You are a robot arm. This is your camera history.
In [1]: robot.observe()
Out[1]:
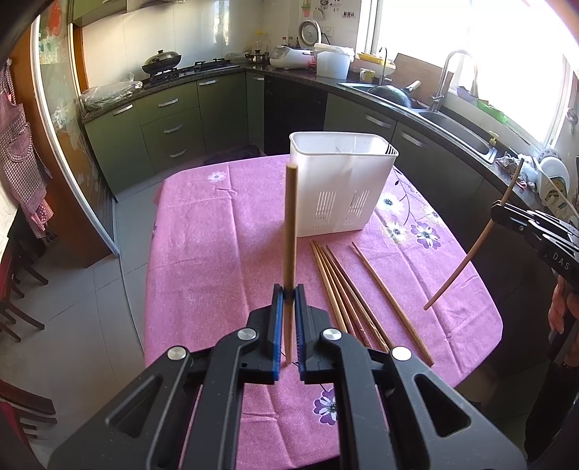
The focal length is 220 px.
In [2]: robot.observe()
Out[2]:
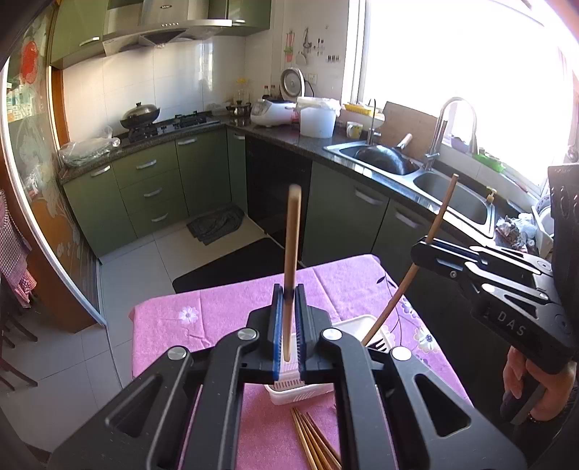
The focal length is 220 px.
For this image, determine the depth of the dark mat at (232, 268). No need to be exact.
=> Approximately 1440 mm.
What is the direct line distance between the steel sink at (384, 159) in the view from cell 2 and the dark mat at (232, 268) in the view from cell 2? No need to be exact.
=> Close to 1117 mm.
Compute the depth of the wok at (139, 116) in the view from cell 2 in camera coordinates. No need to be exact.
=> The wok at (139, 116) in the view from cell 2 sits about 1113 mm away.
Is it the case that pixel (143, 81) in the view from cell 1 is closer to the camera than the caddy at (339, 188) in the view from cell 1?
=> no
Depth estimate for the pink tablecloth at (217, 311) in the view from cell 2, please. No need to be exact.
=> 410 mm, roughly.
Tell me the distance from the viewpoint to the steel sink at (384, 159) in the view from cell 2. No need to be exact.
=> 875 mm from the camera.
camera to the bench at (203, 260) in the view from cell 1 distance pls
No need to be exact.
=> Close to 326 mm.
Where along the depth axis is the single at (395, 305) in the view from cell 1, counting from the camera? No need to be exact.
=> Its depth is about 287 mm.
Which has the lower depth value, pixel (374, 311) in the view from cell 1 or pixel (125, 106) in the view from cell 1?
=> Pixel (374, 311) in the view from cell 1 is in front.
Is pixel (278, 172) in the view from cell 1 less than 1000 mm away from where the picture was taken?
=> yes
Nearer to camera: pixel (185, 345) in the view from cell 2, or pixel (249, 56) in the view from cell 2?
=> The nearer one is pixel (185, 345) in the view from cell 2.
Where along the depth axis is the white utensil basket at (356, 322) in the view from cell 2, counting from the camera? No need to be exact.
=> Looks like 242 mm.
